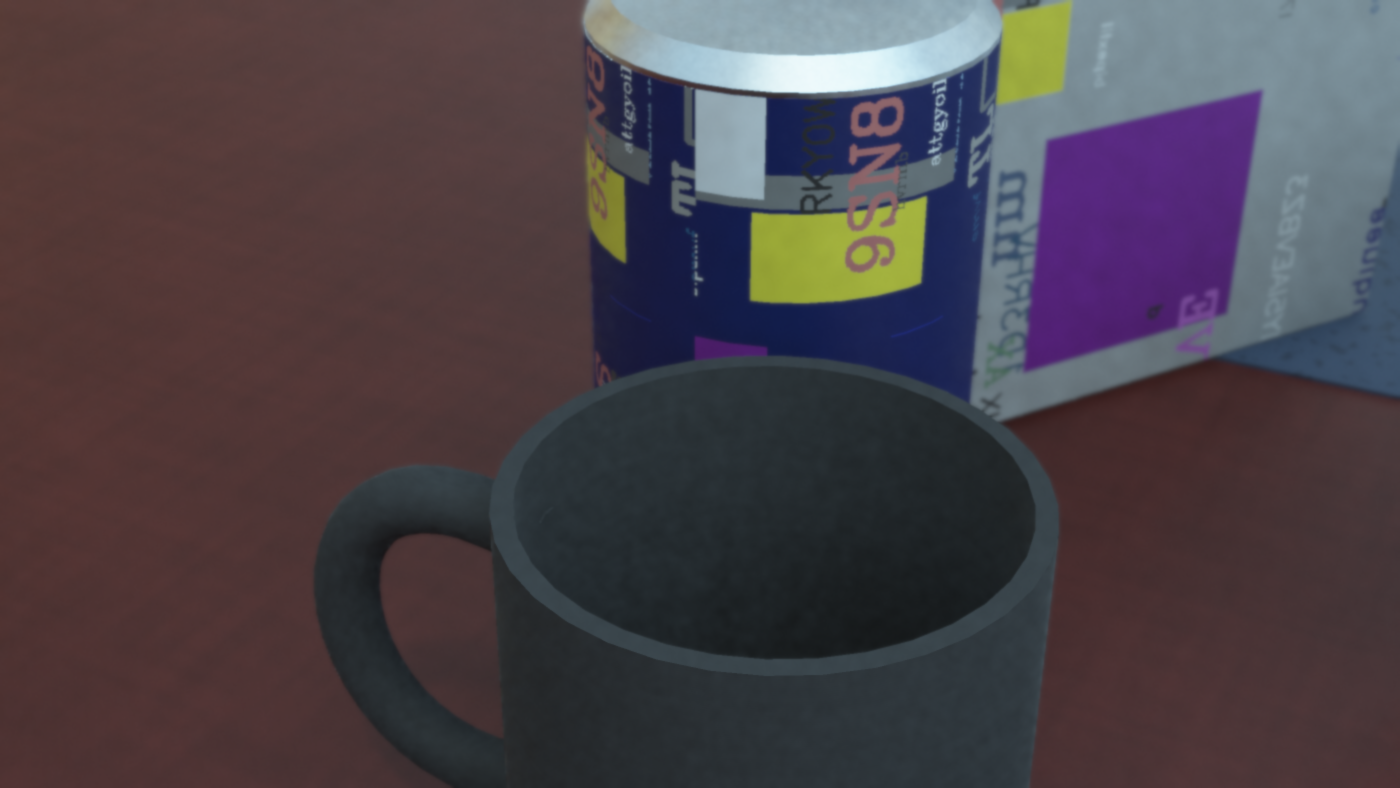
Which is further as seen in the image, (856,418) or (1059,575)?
(1059,575)

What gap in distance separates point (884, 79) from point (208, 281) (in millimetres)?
251

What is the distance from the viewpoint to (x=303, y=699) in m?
0.34

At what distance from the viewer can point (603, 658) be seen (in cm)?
22.8

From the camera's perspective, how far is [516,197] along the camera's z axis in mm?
526

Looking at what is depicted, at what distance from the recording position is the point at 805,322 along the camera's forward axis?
0.30 meters

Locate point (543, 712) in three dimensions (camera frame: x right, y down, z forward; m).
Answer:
(-0.020, 0.040, 0.243)

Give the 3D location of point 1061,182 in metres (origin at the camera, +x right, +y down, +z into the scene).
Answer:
(0.074, -0.044, 0.400)

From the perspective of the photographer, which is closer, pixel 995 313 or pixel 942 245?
pixel 942 245

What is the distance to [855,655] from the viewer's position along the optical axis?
0.737ft

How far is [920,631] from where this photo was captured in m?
0.29

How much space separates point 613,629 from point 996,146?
189 millimetres

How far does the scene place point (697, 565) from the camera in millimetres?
299

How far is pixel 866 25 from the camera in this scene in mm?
291

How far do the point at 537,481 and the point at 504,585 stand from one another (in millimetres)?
25

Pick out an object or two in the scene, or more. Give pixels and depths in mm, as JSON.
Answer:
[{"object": "mug", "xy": [726, 564], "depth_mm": 300}]

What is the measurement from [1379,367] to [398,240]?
0.798 feet

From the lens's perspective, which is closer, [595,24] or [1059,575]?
[595,24]
